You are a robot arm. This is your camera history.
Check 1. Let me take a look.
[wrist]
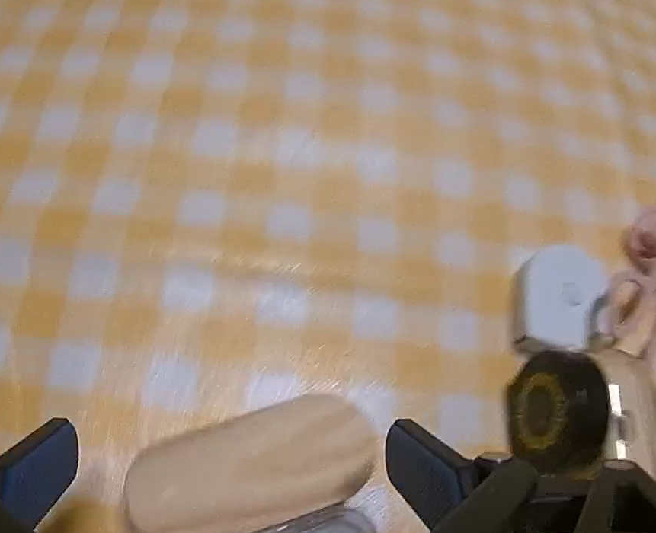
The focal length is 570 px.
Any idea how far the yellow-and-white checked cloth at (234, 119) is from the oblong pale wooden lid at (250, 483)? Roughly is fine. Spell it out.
Seventeen centimetres.
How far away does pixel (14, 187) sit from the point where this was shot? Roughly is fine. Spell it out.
Twenty-three centimetres.
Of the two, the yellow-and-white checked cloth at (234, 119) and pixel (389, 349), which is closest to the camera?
Pixel (389, 349).
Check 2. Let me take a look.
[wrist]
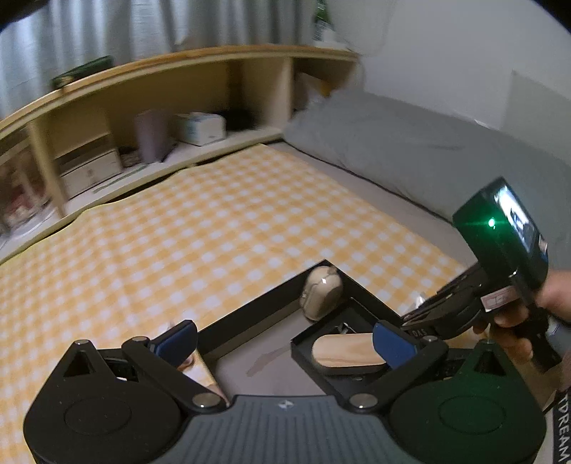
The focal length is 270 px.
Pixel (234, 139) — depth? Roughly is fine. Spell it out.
Seventy-four centimetres.
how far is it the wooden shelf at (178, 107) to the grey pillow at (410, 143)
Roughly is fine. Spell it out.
Seventy-two centimetres.
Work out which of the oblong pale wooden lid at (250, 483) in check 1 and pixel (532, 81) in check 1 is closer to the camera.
The oblong pale wooden lid at (250, 483) in check 1.
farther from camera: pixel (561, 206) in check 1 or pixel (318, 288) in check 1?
Pixel (561, 206) in check 1.
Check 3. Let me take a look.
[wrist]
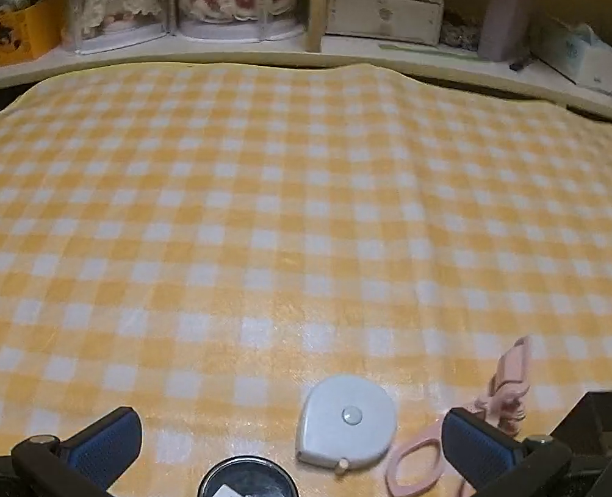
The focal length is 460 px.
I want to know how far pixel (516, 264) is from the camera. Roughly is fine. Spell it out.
Thirty-five centimetres.
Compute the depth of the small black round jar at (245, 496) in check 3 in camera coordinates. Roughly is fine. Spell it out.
Nineteen centimetres.
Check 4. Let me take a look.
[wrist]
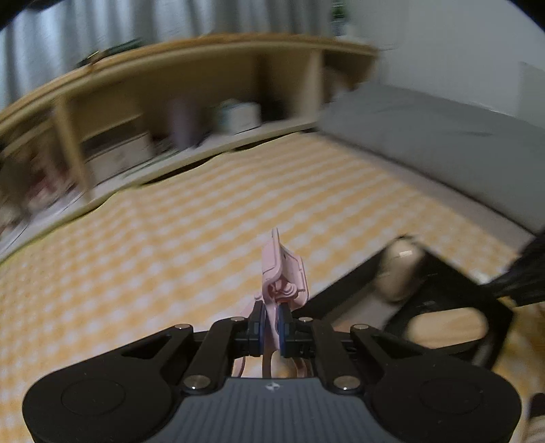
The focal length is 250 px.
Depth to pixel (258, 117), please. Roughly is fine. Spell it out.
Seventy-six centimetres.
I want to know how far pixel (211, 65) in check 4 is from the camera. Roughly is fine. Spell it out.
Sixty-six centimetres.
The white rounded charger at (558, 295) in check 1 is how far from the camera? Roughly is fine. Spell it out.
Twenty-five centimetres.
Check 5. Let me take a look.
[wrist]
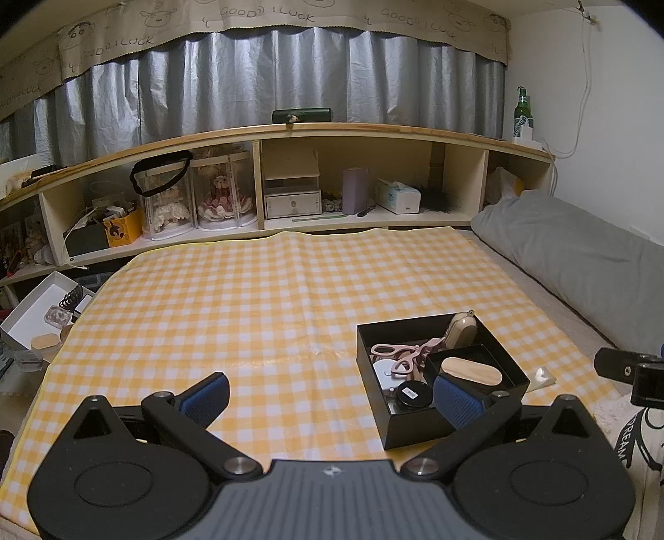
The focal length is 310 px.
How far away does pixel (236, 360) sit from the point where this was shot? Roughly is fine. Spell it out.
Forty-seven centimetres.
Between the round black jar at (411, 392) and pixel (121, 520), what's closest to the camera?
Pixel (121, 520).
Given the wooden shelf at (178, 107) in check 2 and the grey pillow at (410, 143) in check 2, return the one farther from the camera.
The wooden shelf.
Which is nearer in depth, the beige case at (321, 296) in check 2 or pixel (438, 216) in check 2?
The beige case at (321, 296) in check 2.
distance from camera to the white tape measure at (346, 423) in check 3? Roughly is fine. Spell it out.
Twenty-three centimetres.
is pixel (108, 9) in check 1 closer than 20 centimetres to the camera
No.
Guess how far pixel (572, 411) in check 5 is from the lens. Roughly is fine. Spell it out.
Seven centimetres.
